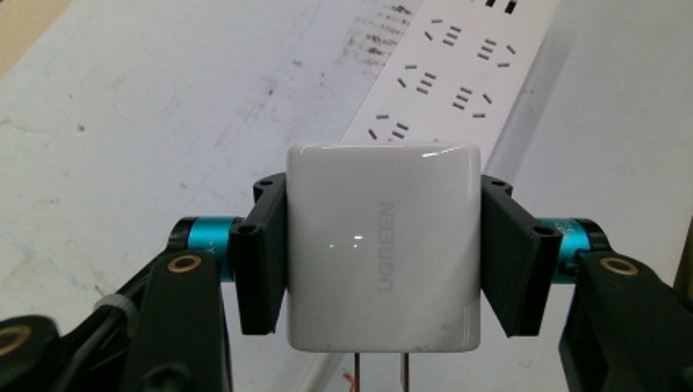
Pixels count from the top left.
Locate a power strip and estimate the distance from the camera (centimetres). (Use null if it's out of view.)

column 458, row 74, 23.3 centimeters

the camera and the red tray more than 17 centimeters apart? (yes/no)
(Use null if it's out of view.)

null

